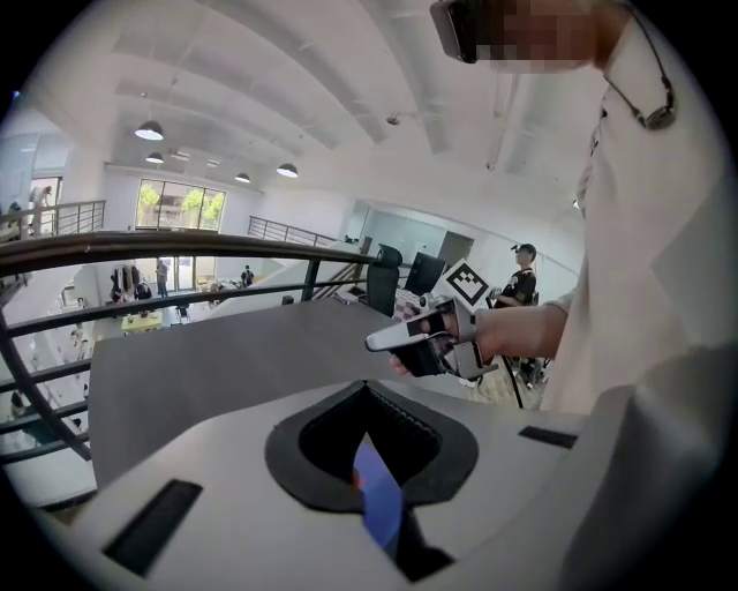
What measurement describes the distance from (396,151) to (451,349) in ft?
15.20

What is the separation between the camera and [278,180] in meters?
5.07

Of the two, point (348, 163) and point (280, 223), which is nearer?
point (348, 163)

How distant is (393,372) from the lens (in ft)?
1.77

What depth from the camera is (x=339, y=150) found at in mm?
3874

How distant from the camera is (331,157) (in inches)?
158.07

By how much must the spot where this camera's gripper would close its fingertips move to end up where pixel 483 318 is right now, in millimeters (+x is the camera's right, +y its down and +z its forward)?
(148, -24, 93)

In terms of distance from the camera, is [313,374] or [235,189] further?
[235,189]

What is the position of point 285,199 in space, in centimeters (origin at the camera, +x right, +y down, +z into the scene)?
(-264.8, -321.5, 503.3)

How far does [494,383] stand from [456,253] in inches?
139.69

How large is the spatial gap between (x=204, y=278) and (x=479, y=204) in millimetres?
8609

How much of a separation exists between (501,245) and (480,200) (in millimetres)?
956

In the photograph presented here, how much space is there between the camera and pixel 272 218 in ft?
17.91

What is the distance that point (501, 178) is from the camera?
8.070 ft

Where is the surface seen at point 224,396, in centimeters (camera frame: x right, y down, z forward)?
(-30.0, 21.4, 27.8)

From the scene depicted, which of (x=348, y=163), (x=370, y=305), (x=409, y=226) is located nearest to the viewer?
(x=370, y=305)

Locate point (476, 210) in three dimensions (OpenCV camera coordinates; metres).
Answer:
(2.148, -1.650, 2.825)

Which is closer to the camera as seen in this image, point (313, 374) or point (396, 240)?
point (313, 374)

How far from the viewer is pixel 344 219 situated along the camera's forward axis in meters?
4.28

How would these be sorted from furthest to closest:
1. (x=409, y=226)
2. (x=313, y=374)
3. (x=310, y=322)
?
(x=409, y=226)
(x=310, y=322)
(x=313, y=374)

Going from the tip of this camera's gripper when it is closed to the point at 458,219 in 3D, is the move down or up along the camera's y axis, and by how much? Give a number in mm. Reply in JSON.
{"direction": "up", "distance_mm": 1555}

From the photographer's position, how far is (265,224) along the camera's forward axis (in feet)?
17.99

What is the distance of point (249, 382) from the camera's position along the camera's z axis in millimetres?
340

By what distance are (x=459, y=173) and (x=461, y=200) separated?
58.4 centimetres

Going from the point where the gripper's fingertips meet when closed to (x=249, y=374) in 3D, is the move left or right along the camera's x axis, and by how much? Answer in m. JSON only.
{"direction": "left", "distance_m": 0.293}

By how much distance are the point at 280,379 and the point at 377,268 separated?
998 millimetres

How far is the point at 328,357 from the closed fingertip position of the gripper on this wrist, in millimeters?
456
